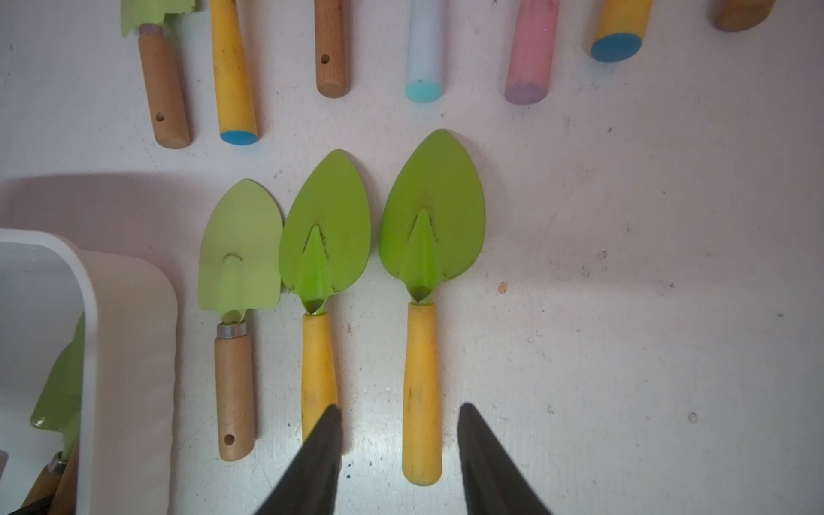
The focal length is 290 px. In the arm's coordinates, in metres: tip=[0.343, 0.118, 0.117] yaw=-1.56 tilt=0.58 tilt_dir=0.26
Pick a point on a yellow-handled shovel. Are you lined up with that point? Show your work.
Yellow-handled shovel: pixel (421, 378)
Where the gripper would land: (421, 361)
Gap right in the picture ≈ 0.000 m
Gap up in the picture ≈ -0.009 m
Picture right, in the arm's axes = (cos(yaw), sin(yaw)) = (cos(-1.56), sin(-1.56)) = (0.011, -1.000)
Picture up, in the arm's axes = (-sin(yaw), cos(yaw)) = (1.000, 0.011)
Move = gap right × picture right + gap up × picture up = 0.000 × (0.011, -1.000) + (-0.009) × (1.000, 0.011) = (-0.009, 0.000) m
Goal = tip + move = (0.343, 0.118) + (-0.009, 0.000) = (0.334, 0.118) m
Distance to move = √((-0.009)² + 0.000²) = 0.009 m
Lined up (within 0.02 m)? 0.009 < 0.02, so yes
